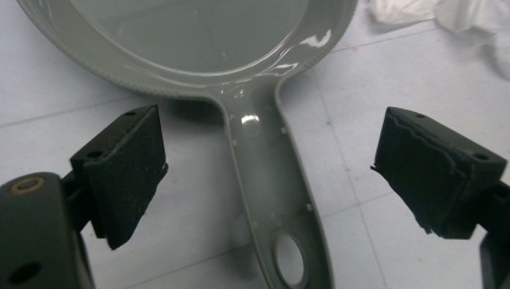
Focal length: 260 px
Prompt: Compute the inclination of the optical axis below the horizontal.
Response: 78 degrees.

